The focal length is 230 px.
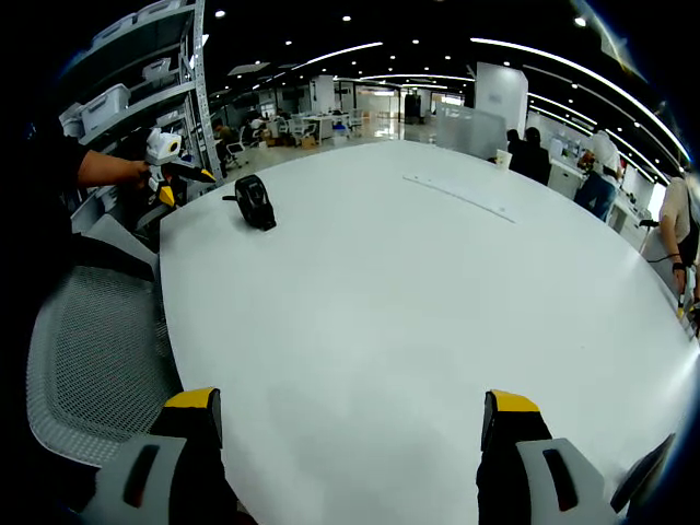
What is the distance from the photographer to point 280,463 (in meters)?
0.134

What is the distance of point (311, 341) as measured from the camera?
219 millimetres

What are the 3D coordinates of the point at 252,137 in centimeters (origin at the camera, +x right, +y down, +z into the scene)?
(-237.7, -331.7, 431.1)

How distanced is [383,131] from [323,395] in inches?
208.04

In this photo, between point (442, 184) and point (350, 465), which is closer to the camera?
point (350, 465)

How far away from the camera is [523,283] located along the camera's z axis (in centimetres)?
26.2

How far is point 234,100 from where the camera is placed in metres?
3.888

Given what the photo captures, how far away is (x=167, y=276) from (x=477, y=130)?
4.454ft

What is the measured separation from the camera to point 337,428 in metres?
0.158

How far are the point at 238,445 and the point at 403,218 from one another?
0.390m

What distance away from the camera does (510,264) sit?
0.957 ft

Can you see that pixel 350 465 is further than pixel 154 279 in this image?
No

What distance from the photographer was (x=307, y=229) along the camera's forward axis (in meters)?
0.367

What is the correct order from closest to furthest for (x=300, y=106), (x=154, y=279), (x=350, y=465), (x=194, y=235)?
1. (x=350, y=465)
2. (x=154, y=279)
3. (x=194, y=235)
4. (x=300, y=106)

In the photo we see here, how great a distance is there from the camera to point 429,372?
7.49 inches

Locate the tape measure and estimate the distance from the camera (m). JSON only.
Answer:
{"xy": [254, 200], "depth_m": 0.358}

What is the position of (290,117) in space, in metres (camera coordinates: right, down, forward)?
(-1.383, -3.533, 4.042)
